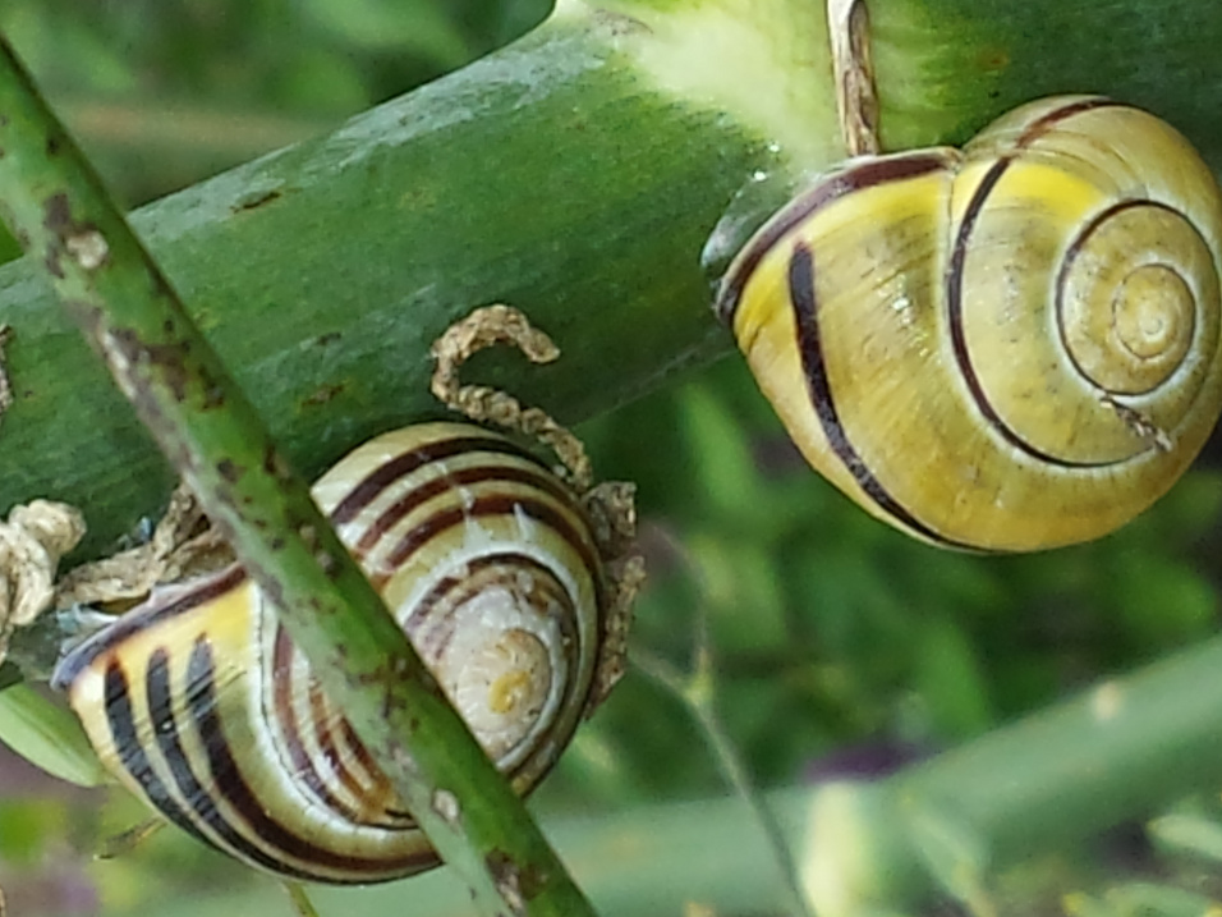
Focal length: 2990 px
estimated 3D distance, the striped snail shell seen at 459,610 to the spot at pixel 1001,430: 22 mm
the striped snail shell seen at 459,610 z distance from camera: 113 mm
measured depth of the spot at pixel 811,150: 113 mm
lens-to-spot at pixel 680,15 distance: 110 mm
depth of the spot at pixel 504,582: 114 mm
